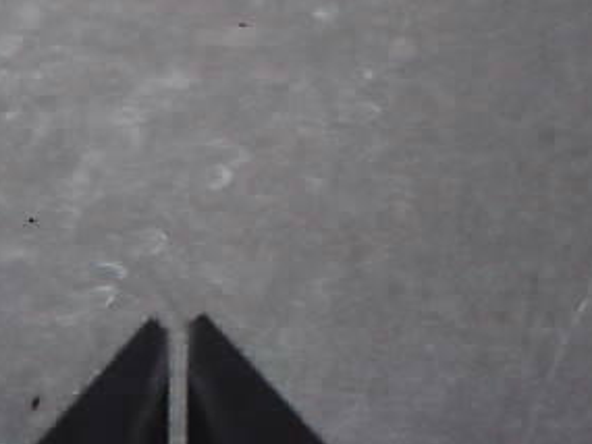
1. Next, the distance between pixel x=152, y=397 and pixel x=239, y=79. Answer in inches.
Looks like 12.9 in.
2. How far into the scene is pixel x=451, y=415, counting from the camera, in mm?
Maybe 269 mm.
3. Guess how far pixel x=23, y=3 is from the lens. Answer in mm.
Roughly 497 mm.
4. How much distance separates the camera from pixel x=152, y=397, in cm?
Its depth is about 10.0 cm.
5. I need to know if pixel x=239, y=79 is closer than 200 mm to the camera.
Nope.
